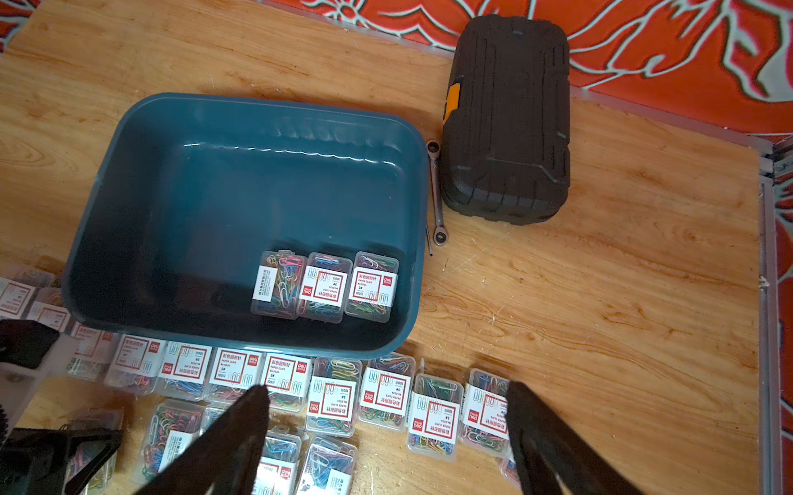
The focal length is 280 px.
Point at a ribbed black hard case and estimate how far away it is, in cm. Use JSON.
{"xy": [508, 123], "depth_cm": 32.3}
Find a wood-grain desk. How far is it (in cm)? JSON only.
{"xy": [601, 300], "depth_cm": 34.3}
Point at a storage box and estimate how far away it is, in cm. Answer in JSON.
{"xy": [273, 107], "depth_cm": 32.7}
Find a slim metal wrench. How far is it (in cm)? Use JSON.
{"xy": [437, 192], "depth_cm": 36.9}
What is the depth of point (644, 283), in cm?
34.8
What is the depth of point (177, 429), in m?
0.287
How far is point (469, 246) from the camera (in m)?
0.358
